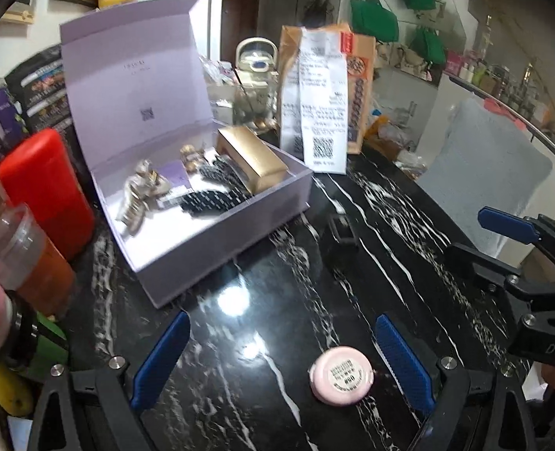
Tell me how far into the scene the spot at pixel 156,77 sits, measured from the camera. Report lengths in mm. 286 mm
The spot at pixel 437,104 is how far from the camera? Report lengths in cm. 127.0 cm
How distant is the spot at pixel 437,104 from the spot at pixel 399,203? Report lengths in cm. 156.1 cm
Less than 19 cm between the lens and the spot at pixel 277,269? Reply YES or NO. NO
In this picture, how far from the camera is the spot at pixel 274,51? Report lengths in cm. 46.1 cm
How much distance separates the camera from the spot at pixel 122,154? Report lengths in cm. 29.0 cm
